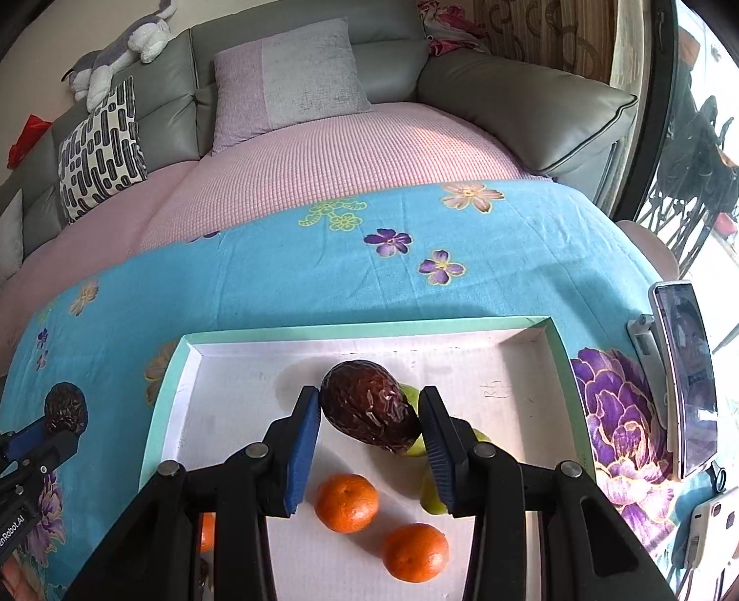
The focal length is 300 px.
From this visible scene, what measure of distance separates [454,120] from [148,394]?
2.283 feet

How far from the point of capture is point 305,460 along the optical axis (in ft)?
0.270

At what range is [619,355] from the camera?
0.183 m

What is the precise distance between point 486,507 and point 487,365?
0.528 feet

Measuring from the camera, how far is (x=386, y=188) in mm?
379

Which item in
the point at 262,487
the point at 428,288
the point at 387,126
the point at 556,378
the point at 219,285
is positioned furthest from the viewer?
the point at 387,126

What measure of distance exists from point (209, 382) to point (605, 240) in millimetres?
446

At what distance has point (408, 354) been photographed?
0.216 meters

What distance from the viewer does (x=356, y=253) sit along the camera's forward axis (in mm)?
298

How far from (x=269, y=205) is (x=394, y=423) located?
15.77 inches

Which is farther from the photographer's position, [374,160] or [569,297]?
[374,160]

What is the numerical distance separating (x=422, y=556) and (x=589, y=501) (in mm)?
99

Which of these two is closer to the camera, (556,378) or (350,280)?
(556,378)

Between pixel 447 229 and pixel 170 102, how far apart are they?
104.2 centimetres

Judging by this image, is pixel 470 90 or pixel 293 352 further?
pixel 470 90

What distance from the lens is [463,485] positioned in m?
0.065

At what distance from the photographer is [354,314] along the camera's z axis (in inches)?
9.77

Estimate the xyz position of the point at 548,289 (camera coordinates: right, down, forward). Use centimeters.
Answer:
(16.4, -1.2, 23.8)

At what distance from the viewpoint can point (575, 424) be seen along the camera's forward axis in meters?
0.147

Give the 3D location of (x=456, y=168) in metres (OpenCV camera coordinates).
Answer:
(0.136, -0.210, 0.426)

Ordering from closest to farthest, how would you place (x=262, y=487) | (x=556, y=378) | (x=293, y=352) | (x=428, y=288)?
(x=262, y=487), (x=556, y=378), (x=293, y=352), (x=428, y=288)

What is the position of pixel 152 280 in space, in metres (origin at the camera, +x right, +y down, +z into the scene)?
(-0.288, -0.031, 0.321)

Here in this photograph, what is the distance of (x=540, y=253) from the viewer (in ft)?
0.890
